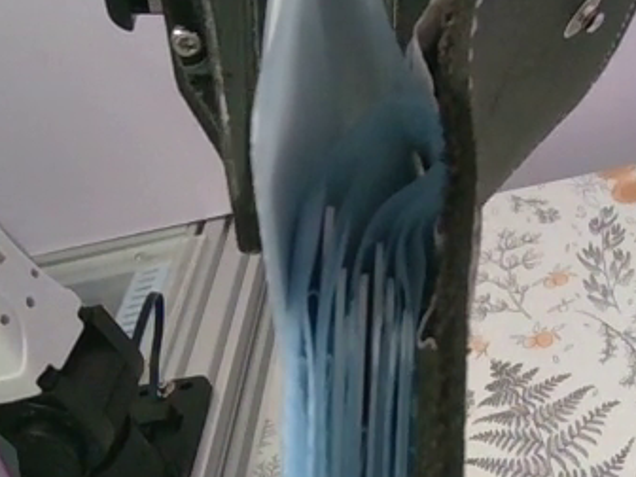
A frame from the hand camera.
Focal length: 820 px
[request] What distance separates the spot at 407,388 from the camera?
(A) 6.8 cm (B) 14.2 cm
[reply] A
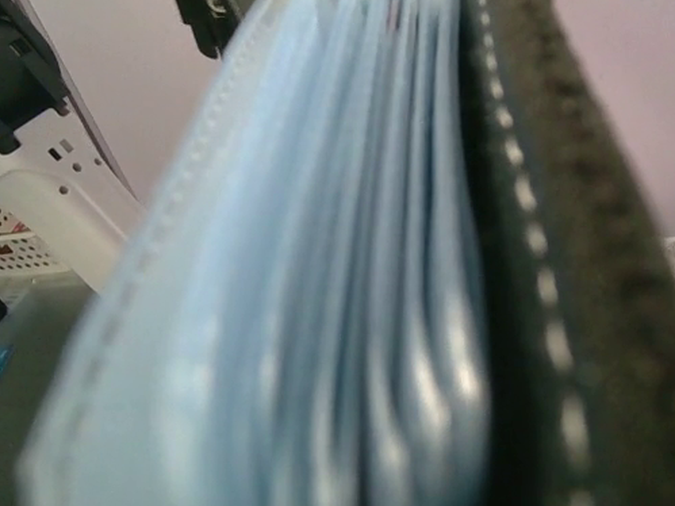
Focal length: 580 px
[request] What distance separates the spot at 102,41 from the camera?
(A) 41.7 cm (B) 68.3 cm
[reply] B
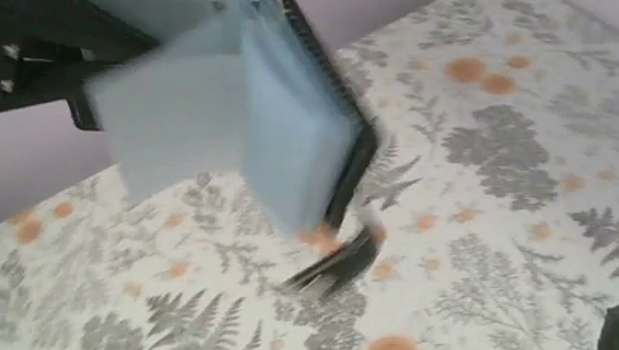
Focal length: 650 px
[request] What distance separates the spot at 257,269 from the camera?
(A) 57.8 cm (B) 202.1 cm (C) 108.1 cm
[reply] A
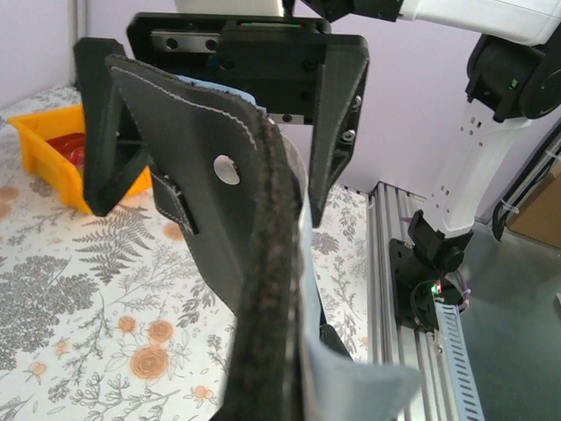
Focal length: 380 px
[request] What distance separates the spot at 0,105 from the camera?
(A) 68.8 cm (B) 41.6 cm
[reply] A
